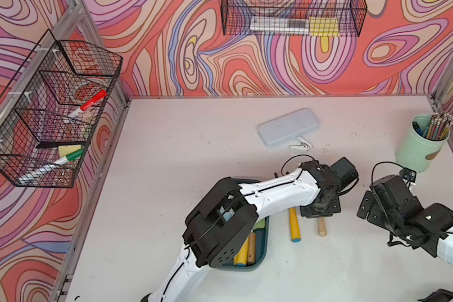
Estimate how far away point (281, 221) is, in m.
0.931
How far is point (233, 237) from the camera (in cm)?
52.0
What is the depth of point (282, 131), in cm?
111.3
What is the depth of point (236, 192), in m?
0.562
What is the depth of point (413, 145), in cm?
93.7
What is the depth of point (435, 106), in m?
1.236
